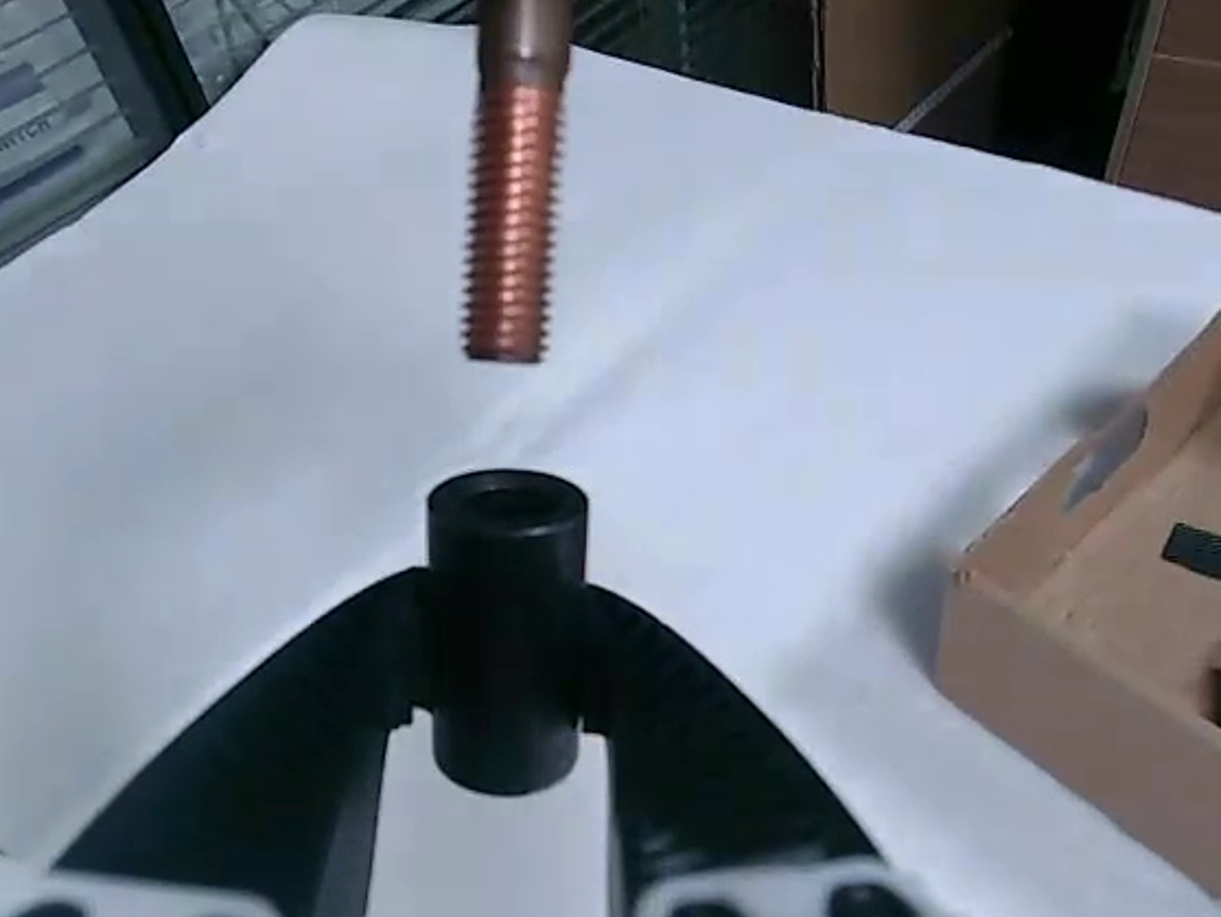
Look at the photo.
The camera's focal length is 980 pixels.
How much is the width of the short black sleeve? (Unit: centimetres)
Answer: 2.3
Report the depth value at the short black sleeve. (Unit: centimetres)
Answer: 13.0
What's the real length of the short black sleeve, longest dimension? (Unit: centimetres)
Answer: 4.6
